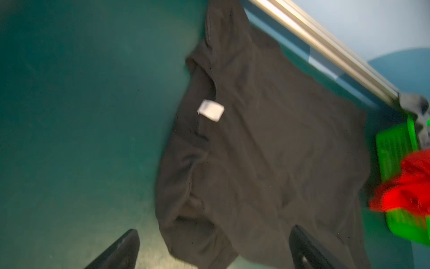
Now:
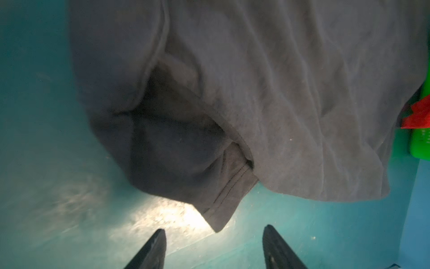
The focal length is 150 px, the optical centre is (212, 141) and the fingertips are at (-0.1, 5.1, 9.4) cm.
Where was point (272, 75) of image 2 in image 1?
[241, 192]
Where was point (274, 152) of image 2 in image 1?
[245, 236]
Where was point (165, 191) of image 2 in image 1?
[184, 258]
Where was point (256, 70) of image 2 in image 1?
[233, 190]
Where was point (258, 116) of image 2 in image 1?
[234, 215]
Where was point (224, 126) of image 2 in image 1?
[214, 223]
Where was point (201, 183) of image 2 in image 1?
[203, 254]
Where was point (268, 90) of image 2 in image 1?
[239, 200]
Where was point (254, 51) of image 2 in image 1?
[231, 181]
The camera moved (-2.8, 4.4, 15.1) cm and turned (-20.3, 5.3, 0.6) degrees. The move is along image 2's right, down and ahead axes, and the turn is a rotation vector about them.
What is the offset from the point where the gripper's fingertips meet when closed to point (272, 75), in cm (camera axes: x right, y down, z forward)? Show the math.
Same point in image 1: (241, 192)
Lens distortion: small, but non-square pixels can throw off triangulation
Depth by eye ≈ 14.9 cm
Right of the camera ≈ 5.9 cm
Down from the camera ≈ -6.1 cm
Offset = (right, down, depth) − fingertips = (5.9, -6.1, 14.9) − (-0.1, 5.1, 9.4) = (6.0, -11.2, 5.5) cm
Would closing now pinch that exact spot? no
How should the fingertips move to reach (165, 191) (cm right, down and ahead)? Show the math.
Same point in image 1: (184, 258)
Lens distortion: small
With the camera's turn undone = (184, 258) rotated by (20.3, -5.3, -0.6) degrees = (176, 190)
Disparity in x = 176 − 165 = 11 px
Pixels from centre = 176 − 212 = -36 px
Depth = (focal length × move right − pixels from centre × move ahead) / disparity = (150 × (-2.8) − (-36) × 15.1) / 11 = (-420 − (-543.6)) / 11 = 123.6 / 11 = 11.2 cm
Right of the camera ≈ -3.6 cm
Down from the camera ≈ 3.5 cm
Offset = (right, down, depth) − fingertips = (-3.6, 3.5, 11.2) − (-0.1, 5.1, 9.4) = (-3.5, -1.6, 1.8) cm
Would closing now pinch that exact spot? no
